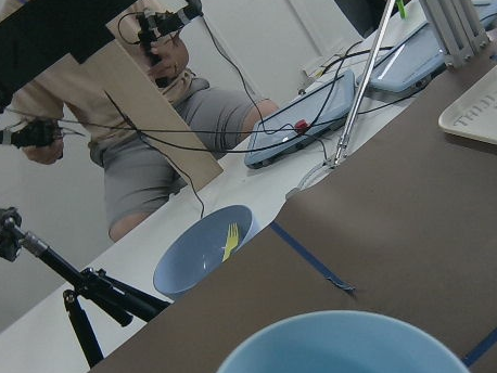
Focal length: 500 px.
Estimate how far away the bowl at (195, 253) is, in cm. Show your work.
Real size: about 19.6 cm
Edges: (155, 287), (249, 208)
Size in the image = sqrt((249 - 155)^2 + (287 - 208)^2) = 123 px
Distance = focal length * real size / size in the image = 500 * 19.6 / 123 = 79.7 cm
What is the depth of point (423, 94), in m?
0.759
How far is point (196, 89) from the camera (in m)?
1.646
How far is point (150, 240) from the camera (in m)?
1.223
